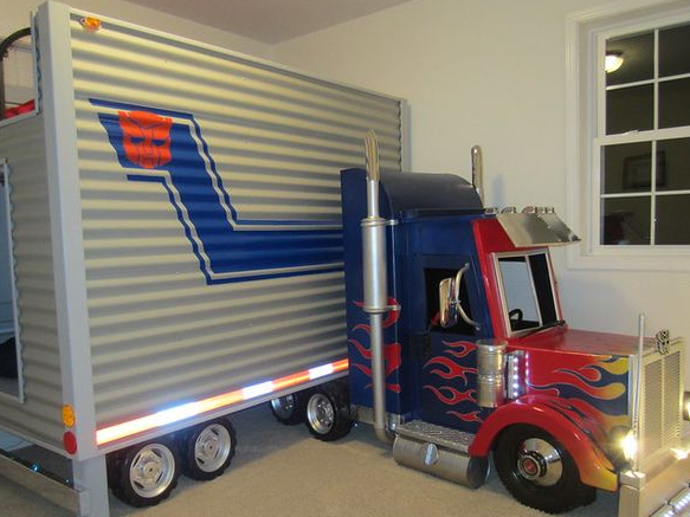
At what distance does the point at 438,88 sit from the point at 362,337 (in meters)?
2.26

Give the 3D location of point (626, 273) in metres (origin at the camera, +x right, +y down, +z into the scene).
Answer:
(1.90, 0.11, 4.21)

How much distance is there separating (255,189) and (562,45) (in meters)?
2.44

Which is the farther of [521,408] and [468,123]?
[468,123]

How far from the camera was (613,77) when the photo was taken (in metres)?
4.41

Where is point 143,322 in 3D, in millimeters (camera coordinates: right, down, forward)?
(-1048, 333, 3065)

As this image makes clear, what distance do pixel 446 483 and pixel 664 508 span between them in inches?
42.7

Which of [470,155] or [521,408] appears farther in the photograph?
[470,155]

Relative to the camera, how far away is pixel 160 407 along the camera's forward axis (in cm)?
314

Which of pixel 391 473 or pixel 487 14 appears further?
pixel 487 14

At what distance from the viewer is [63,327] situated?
275cm

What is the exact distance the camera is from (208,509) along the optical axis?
3141 millimetres

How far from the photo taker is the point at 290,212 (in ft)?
13.0

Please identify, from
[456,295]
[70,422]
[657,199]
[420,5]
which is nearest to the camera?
[70,422]

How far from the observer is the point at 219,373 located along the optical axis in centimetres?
346

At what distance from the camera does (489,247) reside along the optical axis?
3487mm

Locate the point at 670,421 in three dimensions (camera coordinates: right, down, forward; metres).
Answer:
(1.68, 0.85, 3.19)

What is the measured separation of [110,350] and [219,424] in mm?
944

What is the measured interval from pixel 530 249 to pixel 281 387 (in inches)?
70.4

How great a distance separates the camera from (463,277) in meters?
3.56

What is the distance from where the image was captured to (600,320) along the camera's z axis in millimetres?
4308

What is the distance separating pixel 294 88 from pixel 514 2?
1.86 m

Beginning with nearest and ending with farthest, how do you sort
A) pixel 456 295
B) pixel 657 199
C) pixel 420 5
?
1. pixel 456 295
2. pixel 657 199
3. pixel 420 5
